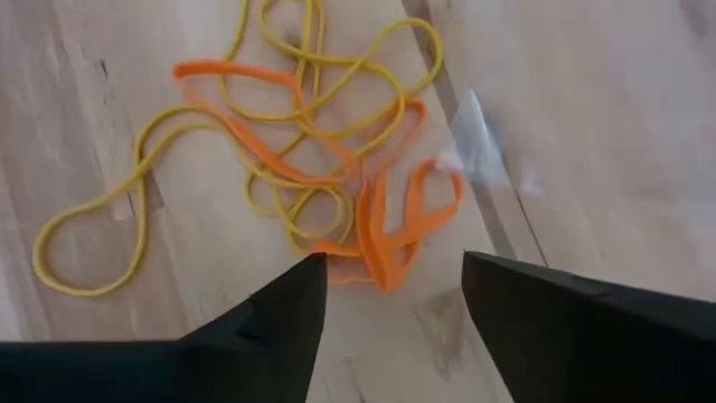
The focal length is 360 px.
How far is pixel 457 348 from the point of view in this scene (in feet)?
0.456

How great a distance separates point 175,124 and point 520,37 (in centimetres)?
15.0

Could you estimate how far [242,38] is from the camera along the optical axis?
14.5cm

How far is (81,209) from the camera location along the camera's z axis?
13.0 cm

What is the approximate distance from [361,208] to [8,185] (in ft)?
0.419

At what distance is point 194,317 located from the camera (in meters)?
0.130

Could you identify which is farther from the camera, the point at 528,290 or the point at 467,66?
the point at 467,66

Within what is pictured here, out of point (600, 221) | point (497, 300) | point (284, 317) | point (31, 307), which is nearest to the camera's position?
point (284, 317)

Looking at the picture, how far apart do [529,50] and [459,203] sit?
0.076m

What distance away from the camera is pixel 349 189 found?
5.41 inches

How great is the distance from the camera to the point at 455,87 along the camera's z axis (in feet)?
0.500

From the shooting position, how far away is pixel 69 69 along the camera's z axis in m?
0.137

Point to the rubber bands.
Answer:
[302,168]

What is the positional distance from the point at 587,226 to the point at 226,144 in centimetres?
15.1

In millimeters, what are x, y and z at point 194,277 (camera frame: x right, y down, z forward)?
(-61, 27, 132)

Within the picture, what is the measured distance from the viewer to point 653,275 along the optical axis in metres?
0.151

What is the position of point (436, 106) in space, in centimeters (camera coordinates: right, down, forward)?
(3.2, -4.0, 15.1)

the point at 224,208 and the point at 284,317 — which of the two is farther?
the point at 224,208
